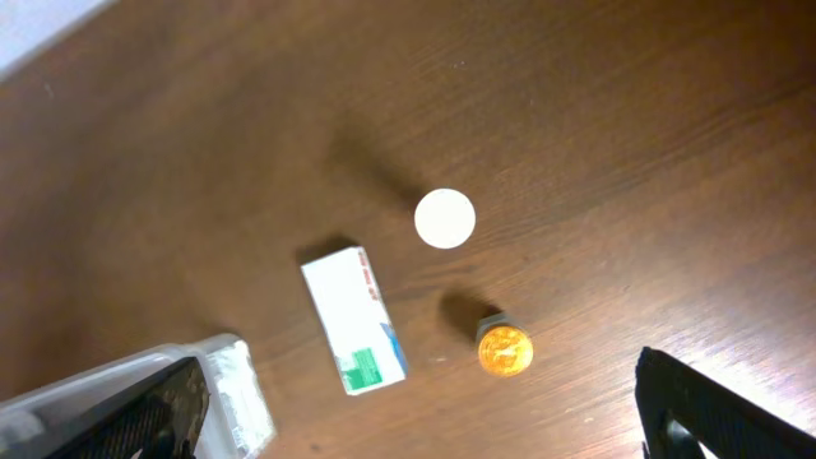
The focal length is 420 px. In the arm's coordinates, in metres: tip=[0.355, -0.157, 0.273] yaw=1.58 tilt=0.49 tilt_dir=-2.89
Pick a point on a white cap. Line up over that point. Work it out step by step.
White cap: pixel (446, 212)
Where the gripper would land: (445, 280)
Offset right in the image ≈ 0.005 m
Offset up in the image ≈ 0.051 m
Image right, in the arm's axes = (cos(yaw), sin(yaw)) = (cos(1.58), sin(1.58)) = (-0.009, 1.000)
Image up, in the arm's axes = (-sin(yaw), cos(yaw)) = (-1.000, -0.009)
Move = offset right × image right + offset up × image up = 0.005 × (-0.009, 1.000) + 0.051 × (-1.000, -0.009) = (-0.051, 0.005) m
Target = tip + move = (0.355, -0.157) + (-0.051, 0.005) = (0.304, -0.152) m
Distance to move = √((-0.051)² + 0.005²) = 0.051 m
Lined up before moving (within 0.02 m)? 0.051 ≥ 0.02, so no
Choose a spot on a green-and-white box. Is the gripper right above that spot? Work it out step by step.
Green-and-white box: pixel (341, 282)
Where the gripper would land: (445, 280)
Offset right in the image ≈ -0.089 m
Offset up in the image ≈ -0.001 m
Image right, in the arm's axes = (cos(yaw), sin(yaw)) = (cos(1.58), sin(1.58)) = (-0.009, 1.000)
Image up, in the arm's axes = (-sin(yaw), cos(yaw)) = (-1.000, -0.009)
Move = offset right × image right + offset up × image up = -0.089 × (-0.009, 1.000) + (-0.001) × (-1.000, -0.009) = (0.002, -0.089) m
Target = tip + move = (0.355, -0.157) + (0.002, -0.089) = (0.357, -0.246) m
Distance to move = √(0.002² + (-0.089)²) = 0.089 m
Lined up (within 0.02 m)? 0.089 ≥ 0.02, so no
